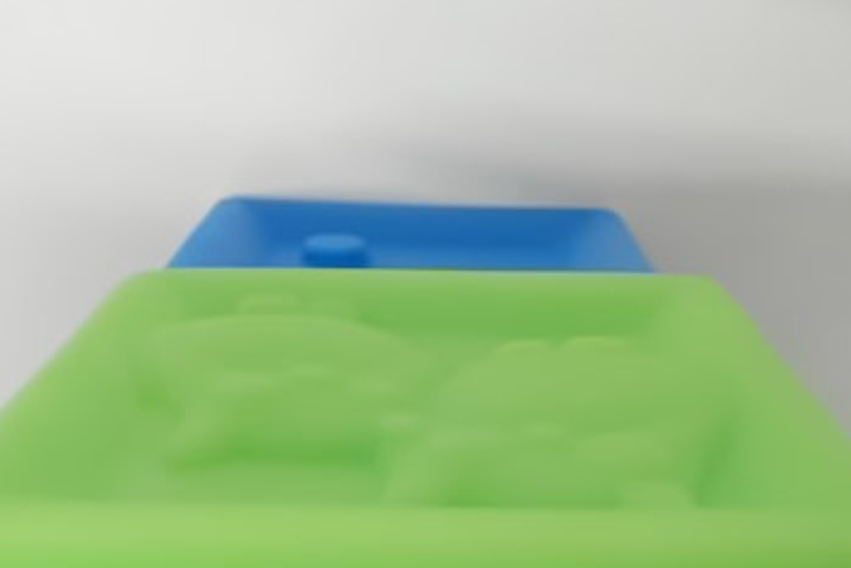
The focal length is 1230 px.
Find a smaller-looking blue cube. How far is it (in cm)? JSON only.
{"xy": [249, 230], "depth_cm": 15.1}
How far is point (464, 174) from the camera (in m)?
0.161
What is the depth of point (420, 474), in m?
0.076
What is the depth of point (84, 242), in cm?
16.4
